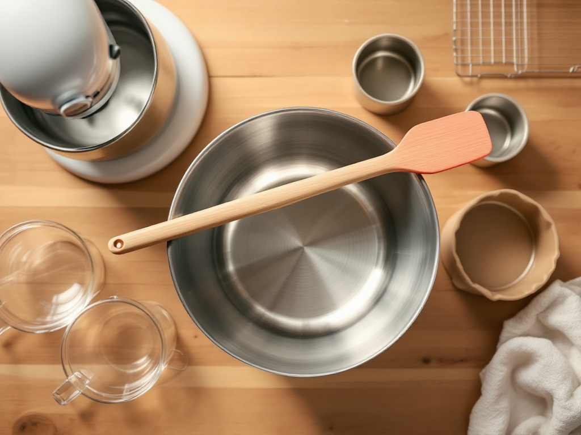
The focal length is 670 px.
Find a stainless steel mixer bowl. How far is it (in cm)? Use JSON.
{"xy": [304, 247], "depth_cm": 57.5}
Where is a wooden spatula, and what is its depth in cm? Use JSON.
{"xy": [405, 158], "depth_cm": 49.3}
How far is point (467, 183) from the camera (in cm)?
57.7
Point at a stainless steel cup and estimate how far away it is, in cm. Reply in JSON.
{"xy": [387, 73], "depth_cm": 58.5}
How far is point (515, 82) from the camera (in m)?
0.584
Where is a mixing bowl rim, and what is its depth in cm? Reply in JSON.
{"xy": [415, 175], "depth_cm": 50.3}
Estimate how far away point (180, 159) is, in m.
0.573
